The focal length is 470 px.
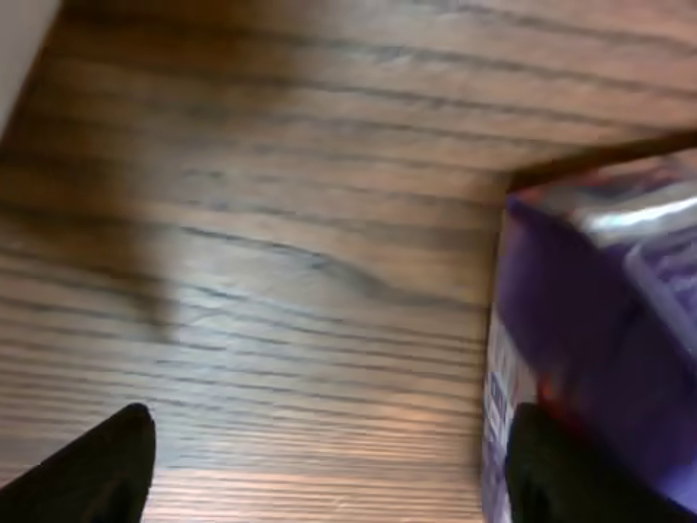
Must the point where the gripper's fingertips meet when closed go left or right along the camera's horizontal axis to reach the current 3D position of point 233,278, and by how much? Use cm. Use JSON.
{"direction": "left", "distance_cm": 1.8}

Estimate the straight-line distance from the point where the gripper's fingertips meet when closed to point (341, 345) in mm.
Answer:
25

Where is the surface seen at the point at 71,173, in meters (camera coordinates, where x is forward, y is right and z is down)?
(0.082, -0.050, -0.016)

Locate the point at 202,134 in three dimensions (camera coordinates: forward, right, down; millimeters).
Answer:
(83, -26, -23)

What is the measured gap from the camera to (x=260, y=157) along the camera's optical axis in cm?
8.7

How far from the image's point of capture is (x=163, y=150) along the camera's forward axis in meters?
0.083

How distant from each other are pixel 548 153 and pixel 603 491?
0.206 ft

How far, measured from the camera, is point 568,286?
8.6 cm

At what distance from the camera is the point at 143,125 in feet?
0.263

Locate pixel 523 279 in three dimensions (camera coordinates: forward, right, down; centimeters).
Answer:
(9.5, 3.4, 0.4)

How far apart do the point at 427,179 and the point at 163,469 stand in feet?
0.349

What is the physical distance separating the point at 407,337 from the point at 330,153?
5.2 cm

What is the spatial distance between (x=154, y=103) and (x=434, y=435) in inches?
4.59

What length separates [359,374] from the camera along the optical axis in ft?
0.401

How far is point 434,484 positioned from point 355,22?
14.0 centimetres

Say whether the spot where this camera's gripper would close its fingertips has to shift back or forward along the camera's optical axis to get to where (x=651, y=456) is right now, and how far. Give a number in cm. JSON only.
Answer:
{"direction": "back", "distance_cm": 2.2}

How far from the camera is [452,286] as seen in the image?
0.112 meters

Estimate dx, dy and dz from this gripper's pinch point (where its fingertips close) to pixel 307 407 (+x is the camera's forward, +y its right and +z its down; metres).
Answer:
(0.031, -0.005, 0.005)

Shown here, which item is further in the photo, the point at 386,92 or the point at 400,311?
the point at 400,311

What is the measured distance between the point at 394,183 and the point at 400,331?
0.130 feet

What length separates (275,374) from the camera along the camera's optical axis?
117 millimetres

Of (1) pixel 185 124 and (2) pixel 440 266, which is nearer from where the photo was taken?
(1) pixel 185 124

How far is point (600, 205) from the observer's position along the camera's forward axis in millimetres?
87

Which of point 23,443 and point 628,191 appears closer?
point 628,191

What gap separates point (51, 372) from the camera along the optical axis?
0.104 m
